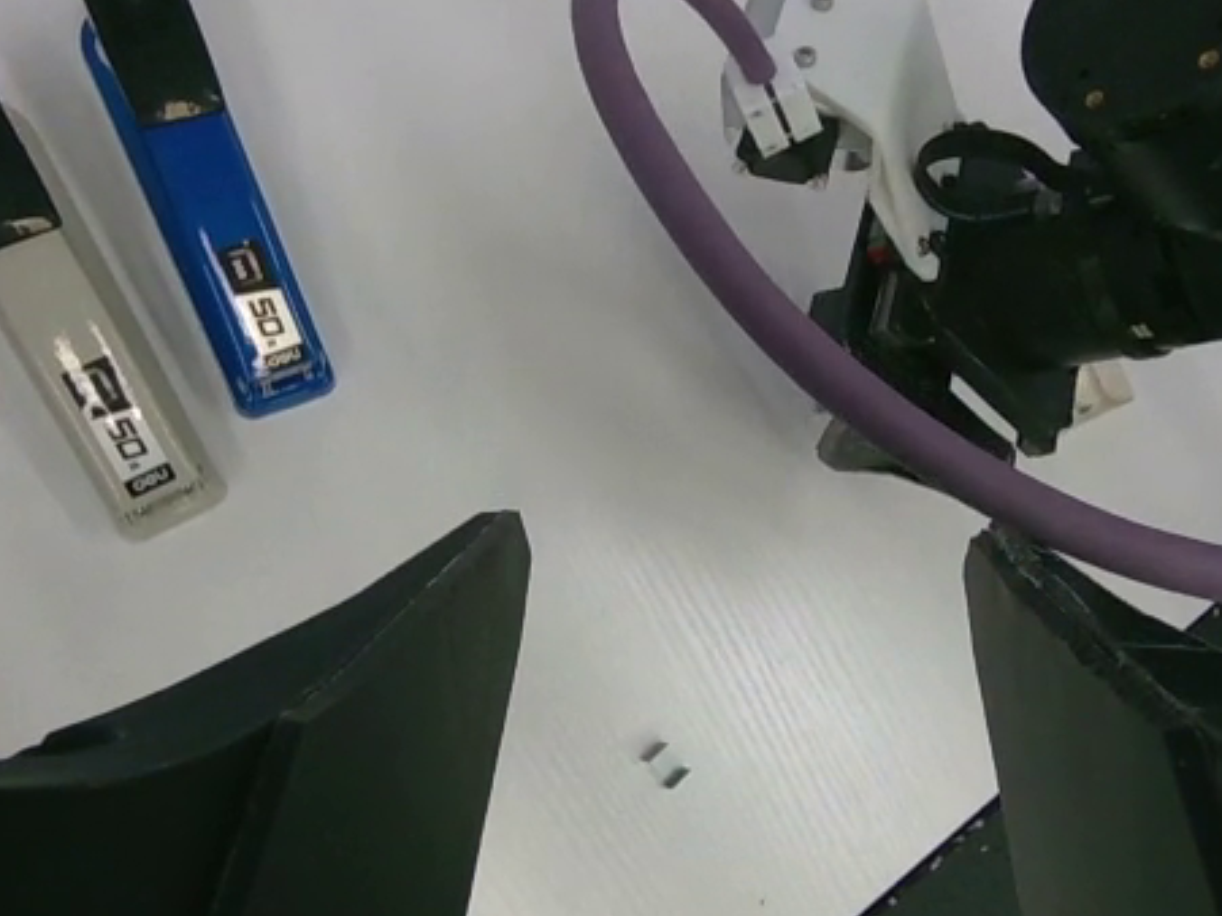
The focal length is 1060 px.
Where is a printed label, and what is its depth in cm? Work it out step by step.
Position in the image: (266, 313)
Opposite edges: (241, 244), (285, 367)
Size in pixels = √((285 − 241)² + (367 − 244)²) = 131 px
Real size ≈ 3.9 cm
Distance from the camera = focal length × real size ÷ size in pixels = 1060 × 3.9 ÷ 131 = 31.6 cm
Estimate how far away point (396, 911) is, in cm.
9.8
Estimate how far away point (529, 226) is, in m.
0.399
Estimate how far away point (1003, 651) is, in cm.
12.9
